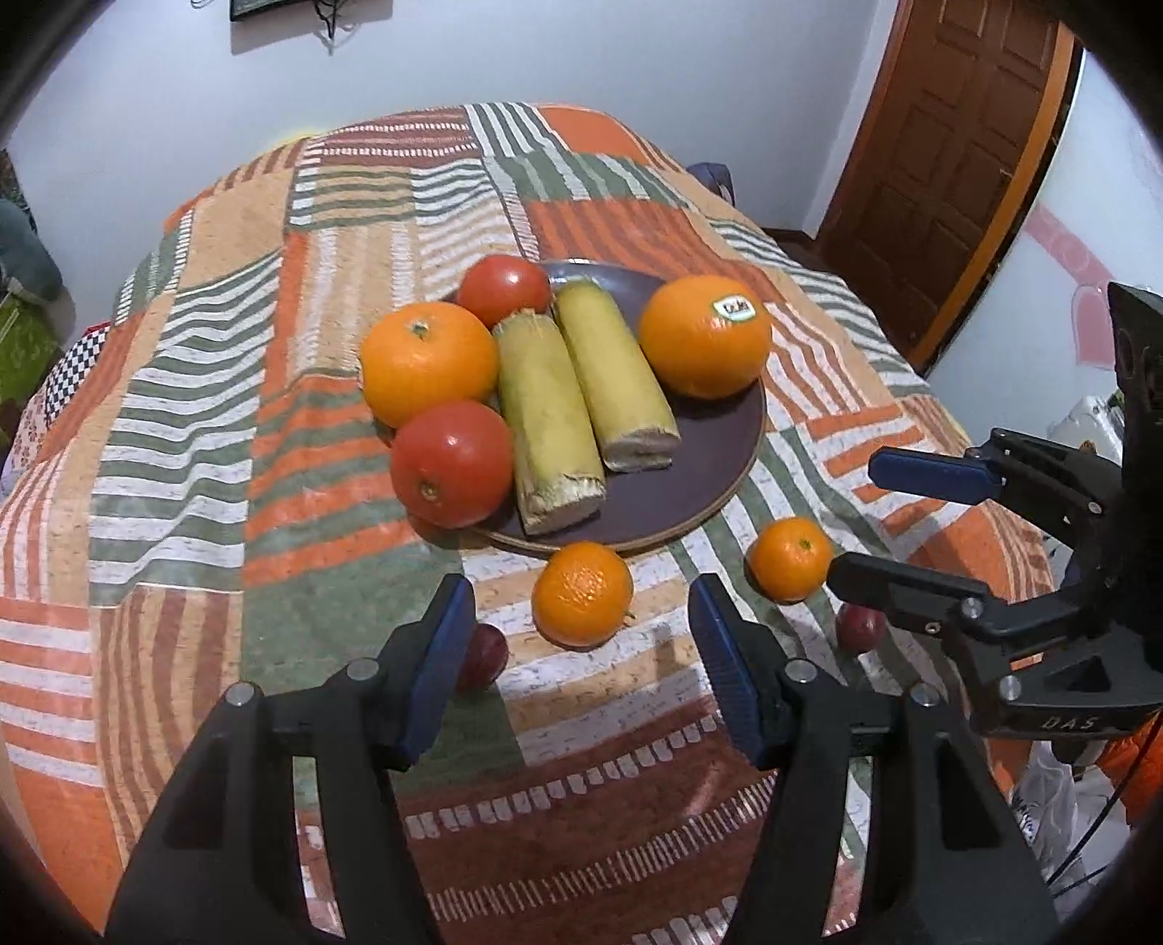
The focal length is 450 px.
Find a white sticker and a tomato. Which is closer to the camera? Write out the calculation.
White sticker: pixel (736, 307), depth ≈ 18.6 cm
Tomato: pixel (454, 451), depth ≈ 14.6 cm
Depths: 14.6 < 18.6
Closer: tomato
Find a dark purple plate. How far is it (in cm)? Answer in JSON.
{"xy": [656, 507], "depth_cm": 18.9}
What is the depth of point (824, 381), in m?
0.256
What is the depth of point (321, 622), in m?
0.151
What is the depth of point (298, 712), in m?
0.062
